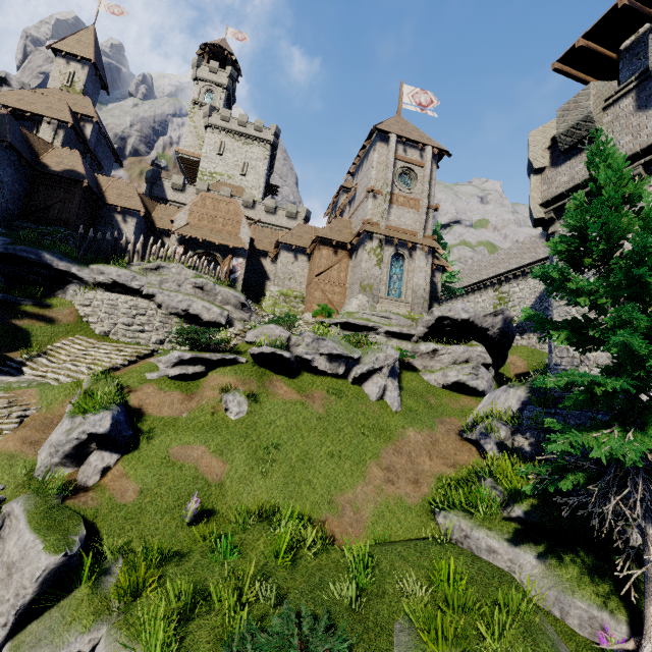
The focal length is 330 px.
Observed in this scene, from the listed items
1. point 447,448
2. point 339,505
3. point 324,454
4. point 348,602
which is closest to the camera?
point 348,602

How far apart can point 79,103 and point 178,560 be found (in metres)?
39.9

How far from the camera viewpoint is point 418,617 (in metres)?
6.11

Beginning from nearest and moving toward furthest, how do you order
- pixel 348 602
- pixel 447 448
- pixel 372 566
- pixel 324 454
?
pixel 348 602, pixel 372 566, pixel 324 454, pixel 447 448

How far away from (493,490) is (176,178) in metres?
47.0

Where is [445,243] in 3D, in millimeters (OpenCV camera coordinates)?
(12438, -8522, 33875)

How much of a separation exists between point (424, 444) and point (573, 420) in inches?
206

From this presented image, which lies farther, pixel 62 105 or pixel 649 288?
pixel 62 105

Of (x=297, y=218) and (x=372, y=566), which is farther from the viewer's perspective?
(x=297, y=218)

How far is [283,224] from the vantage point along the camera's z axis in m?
45.7

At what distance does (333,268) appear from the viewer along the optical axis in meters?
27.9

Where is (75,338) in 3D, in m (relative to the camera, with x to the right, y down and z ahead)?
(-12.48, 0.64, 16.27)

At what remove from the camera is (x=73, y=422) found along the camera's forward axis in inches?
378

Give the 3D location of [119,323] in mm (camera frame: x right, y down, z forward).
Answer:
(-11410, -141, 18031)

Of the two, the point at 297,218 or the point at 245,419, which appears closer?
the point at 245,419

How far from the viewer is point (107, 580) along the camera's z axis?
22.6ft

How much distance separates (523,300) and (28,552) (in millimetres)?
34882

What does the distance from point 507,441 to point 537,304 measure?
70.3 feet

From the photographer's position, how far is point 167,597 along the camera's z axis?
647 cm

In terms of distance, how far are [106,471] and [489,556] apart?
1075cm

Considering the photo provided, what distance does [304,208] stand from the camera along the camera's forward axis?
4638 centimetres

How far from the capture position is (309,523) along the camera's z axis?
376 inches

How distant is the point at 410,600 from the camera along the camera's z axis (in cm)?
676
